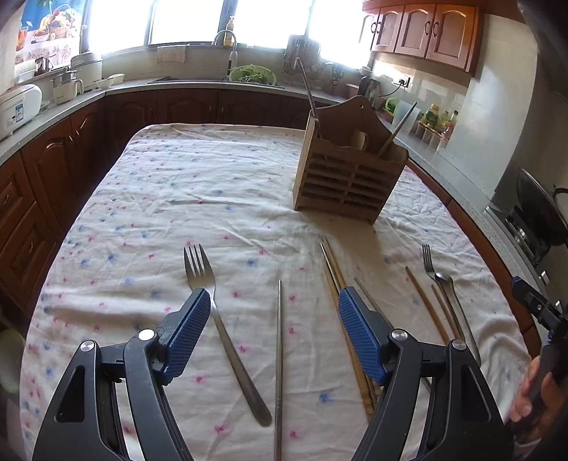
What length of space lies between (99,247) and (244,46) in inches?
68.20

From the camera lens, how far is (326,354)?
0.186 meters

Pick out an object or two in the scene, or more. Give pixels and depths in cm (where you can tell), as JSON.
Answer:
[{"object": "rice cooker", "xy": [13, 105]}, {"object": "metal chopstick", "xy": [279, 357], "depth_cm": 17.6}, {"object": "flowered tablecloth", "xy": [173, 196], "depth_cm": 30.0}, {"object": "fork", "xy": [197, 264], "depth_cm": 22.3}, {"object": "slatted wooden utensil holder", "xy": [345, 182], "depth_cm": 30.9}, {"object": "green colander", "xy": [252, 73], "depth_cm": 119.3}]

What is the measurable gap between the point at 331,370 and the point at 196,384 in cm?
11.8

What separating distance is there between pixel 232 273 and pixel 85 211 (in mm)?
252

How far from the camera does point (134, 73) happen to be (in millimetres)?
1119

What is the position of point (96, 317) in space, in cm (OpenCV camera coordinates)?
(-17.9, 8.5, 14.8)

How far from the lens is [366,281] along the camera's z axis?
0.263 m

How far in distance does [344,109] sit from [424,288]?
28.7cm

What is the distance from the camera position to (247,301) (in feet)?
0.695

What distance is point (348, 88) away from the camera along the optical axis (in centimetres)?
142.1

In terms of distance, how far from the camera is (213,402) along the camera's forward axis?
0.132 m

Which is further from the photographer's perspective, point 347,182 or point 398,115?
point 398,115

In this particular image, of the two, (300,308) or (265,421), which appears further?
(300,308)

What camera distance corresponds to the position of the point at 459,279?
0.992 ft

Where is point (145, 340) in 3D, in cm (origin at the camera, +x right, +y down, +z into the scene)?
(-4.9, 4.0, 6.3)

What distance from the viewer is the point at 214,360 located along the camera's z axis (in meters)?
0.160

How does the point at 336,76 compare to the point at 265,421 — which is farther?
the point at 336,76
